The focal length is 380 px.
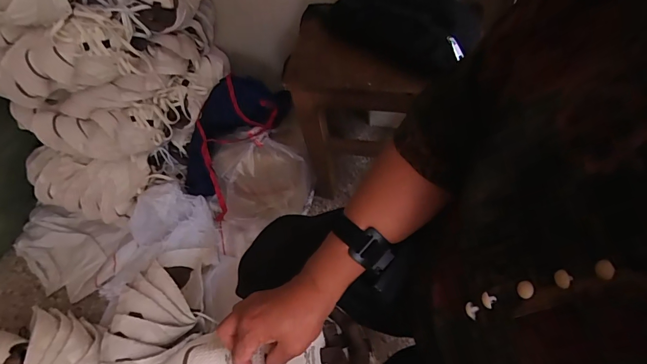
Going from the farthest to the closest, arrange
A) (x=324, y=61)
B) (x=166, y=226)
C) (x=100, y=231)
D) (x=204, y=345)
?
(x=100, y=231)
(x=166, y=226)
(x=324, y=61)
(x=204, y=345)

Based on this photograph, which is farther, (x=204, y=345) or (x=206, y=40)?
(x=206, y=40)

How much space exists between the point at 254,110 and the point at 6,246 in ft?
2.80

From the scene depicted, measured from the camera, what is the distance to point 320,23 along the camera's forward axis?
681mm

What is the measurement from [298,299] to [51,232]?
0.98 metres

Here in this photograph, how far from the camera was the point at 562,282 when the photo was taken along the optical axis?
0.712 feet

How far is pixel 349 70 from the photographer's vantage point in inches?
24.69

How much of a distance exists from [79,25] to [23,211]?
26.23 inches

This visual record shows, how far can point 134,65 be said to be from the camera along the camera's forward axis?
773mm

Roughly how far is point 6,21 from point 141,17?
215 mm

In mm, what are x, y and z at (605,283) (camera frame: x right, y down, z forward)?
(152, 55, 204)

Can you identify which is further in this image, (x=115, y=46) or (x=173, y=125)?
(x=173, y=125)

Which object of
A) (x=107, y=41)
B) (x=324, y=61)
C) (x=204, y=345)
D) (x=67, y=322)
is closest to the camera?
(x=204, y=345)

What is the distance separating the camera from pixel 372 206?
0.37 metres

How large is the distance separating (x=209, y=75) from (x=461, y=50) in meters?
0.63

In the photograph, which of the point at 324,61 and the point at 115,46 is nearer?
the point at 324,61

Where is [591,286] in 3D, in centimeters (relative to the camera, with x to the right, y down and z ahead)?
(14.8, 5.8, 20.9)

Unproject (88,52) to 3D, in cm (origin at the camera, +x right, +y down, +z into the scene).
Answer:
(-43.9, -24.2, 70.3)

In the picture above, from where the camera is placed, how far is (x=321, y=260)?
37.5cm

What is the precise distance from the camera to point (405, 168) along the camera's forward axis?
361 millimetres

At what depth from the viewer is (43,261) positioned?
1.01 metres

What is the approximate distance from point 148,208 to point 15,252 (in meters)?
0.45

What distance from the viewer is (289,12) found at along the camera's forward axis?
2.951ft
